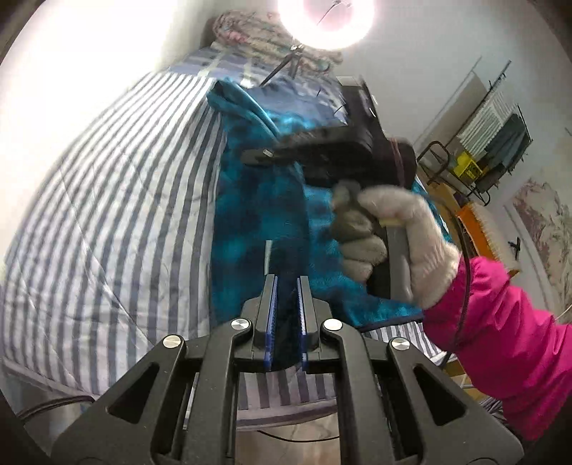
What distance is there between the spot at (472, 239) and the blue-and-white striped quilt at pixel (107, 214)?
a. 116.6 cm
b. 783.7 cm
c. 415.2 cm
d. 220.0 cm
d
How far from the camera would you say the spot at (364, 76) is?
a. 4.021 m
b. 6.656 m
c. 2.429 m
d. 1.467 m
d
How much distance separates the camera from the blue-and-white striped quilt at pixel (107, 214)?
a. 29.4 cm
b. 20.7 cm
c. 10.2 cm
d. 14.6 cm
b
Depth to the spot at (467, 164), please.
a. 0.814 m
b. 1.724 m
b
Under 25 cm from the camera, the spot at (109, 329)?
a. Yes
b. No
a
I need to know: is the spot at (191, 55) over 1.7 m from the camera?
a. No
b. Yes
a
